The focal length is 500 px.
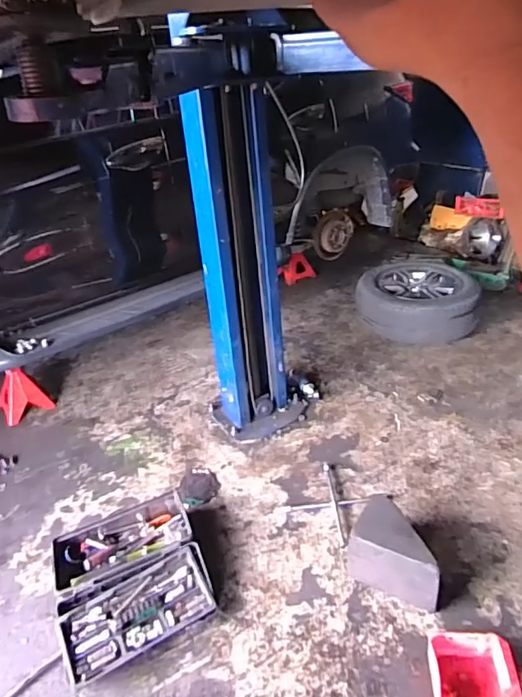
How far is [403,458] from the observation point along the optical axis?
83.40 inches

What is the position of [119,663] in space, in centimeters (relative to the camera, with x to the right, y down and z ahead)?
(-39.2, 87.0, 152.5)

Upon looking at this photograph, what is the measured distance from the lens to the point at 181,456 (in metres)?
2.27

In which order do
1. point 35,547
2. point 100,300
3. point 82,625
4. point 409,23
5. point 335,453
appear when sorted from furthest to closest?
point 100,300 > point 335,453 > point 35,547 > point 82,625 > point 409,23

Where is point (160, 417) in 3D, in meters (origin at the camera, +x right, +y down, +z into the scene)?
(-0.490, 0.326, 2.534)

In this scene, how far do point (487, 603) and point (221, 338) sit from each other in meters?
1.32

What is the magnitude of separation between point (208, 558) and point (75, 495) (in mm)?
715

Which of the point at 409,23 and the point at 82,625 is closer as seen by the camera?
the point at 409,23

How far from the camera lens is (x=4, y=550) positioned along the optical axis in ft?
6.40

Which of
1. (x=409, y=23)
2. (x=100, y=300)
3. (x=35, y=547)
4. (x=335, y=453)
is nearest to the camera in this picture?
(x=409, y=23)

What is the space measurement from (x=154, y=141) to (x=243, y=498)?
1.62 metres

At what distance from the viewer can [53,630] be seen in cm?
163.2

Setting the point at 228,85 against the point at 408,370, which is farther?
the point at 408,370

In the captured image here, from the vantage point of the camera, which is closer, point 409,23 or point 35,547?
point 409,23

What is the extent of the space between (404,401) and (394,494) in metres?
0.59

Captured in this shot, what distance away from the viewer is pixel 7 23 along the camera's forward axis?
1.824ft

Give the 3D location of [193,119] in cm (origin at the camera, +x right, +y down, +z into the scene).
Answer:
(-24.2, -82.4, 172.4)

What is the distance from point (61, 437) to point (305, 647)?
151.9 cm

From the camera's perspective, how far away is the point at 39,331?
240.6 centimetres

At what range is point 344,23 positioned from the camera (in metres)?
0.19

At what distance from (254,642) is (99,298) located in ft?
5.65

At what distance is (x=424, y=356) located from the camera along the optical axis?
9.347 feet

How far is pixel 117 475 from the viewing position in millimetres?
2208
